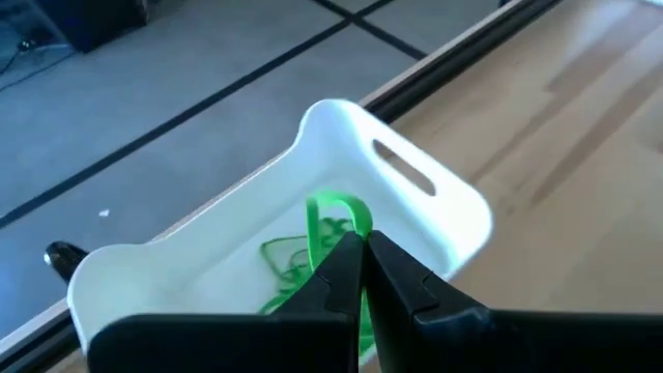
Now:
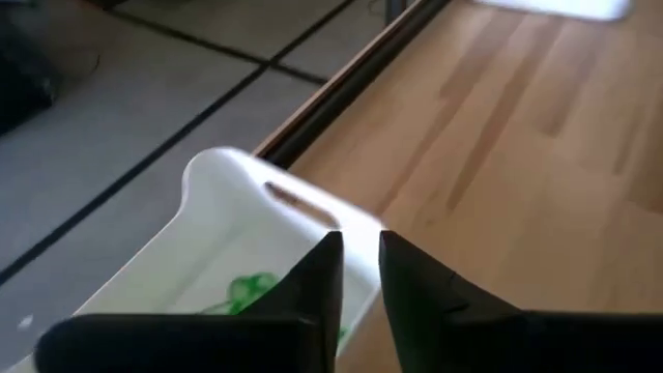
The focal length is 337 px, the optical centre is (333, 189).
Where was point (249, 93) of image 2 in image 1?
[328, 46]
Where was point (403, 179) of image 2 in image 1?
[492, 165]
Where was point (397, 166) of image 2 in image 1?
[488, 150]
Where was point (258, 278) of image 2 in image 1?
[343, 222]
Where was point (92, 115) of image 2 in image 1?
[180, 41]
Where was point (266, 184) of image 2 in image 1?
[373, 141]
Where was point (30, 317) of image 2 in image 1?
[106, 211]
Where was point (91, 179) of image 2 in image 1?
[171, 101]
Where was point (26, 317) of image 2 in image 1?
[103, 211]
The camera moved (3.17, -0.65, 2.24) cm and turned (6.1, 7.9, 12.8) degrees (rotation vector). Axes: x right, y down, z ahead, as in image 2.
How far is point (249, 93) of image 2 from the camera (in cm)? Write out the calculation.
Match in image 1: (328, 46)
Lens distortion: small
Corrected for the turn = (328, 46) rotated by (-6.1, -7.9, -12.8) degrees = (255, 94)
Disparity in x = 255 − 249 = 6 px, too small to triangulate
Depth ≈ 186.7 cm
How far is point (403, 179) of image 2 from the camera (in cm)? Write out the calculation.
Match in image 1: (492, 165)
Lens distortion: small
Corrected for the turn = (492, 165) rotated by (-6.1, -7.9, -12.8) degrees = (433, 173)
Disparity in x = 433 − 403 = 30 px
Pixels from centre = 433 − 333 = 100 px
Depth = (focal length × move right − pixels from centre × move ahead) ÷ disparity = (337 × 3.17 − 100 × 2.24) ÷ 30 = (1068.29 − 224) ÷ 30 = 844.29 ÷ 30 = 28.1 cm
